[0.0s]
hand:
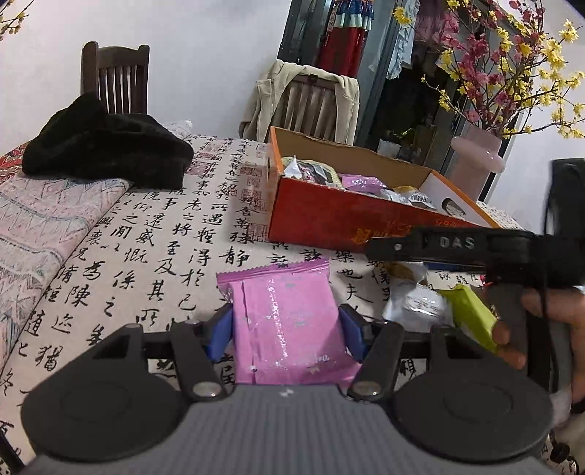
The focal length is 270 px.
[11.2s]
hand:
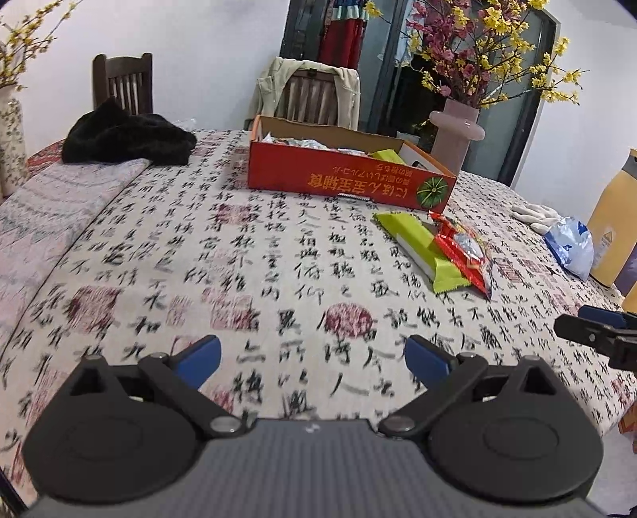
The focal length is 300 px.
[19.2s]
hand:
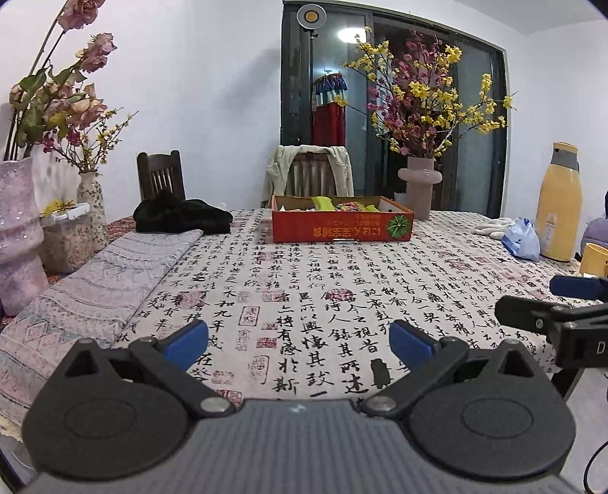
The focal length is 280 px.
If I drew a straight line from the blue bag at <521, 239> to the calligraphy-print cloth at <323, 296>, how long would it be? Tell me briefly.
roughly 52.6 cm
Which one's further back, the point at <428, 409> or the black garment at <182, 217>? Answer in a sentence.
My answer is the black garment at <182, 217>.
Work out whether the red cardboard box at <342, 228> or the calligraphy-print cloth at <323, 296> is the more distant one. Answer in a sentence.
The red cardboard box lies farther out.
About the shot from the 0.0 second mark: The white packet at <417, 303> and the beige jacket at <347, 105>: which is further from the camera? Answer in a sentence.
The beige jacket, it's more distant.
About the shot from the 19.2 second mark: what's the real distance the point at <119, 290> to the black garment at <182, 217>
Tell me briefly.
33.2 cm
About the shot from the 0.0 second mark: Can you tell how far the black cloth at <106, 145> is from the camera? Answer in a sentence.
The camera is 28.8 cm from the black cloth at <106, 145>.
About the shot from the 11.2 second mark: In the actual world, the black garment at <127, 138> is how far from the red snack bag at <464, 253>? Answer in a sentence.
My estimate is 54.4 cm.
